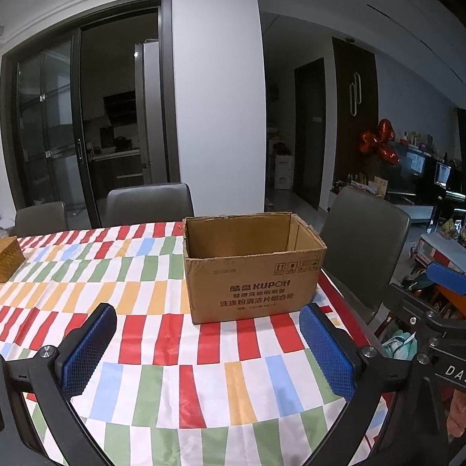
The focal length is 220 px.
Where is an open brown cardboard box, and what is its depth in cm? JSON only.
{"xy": [254, 281], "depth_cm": 34.5}
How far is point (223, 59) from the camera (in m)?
1.077
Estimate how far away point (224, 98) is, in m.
1.218
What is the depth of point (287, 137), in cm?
336.8
